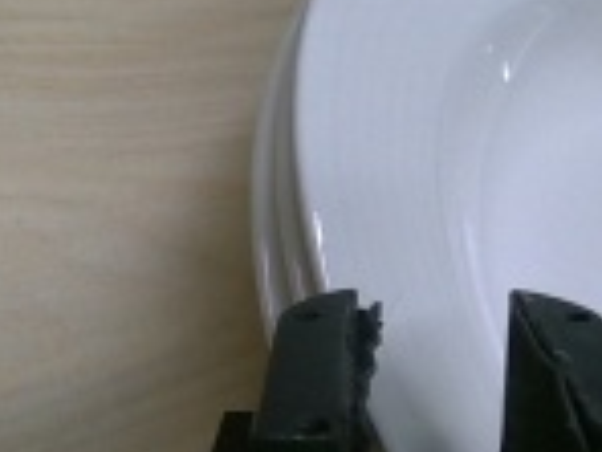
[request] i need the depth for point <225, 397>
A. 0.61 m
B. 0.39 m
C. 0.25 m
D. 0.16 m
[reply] D
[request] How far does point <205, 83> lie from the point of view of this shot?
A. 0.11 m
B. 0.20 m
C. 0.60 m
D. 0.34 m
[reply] B
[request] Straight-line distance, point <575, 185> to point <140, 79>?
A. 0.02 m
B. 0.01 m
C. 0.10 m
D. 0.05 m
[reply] C
